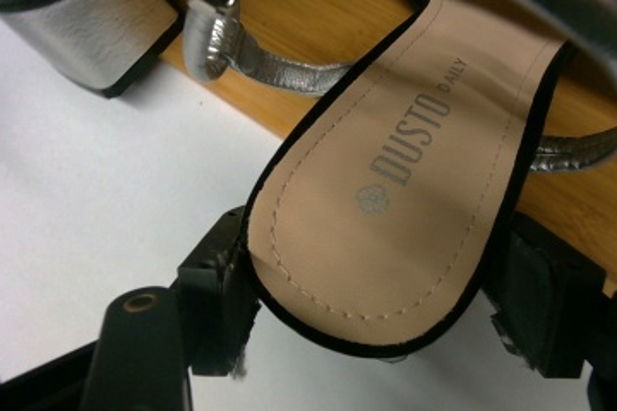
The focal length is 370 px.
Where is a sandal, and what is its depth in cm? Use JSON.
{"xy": [377, 213], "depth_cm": 8.1}
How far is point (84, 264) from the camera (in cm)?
15.2
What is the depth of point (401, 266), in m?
0.077
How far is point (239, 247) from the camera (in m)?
0.078
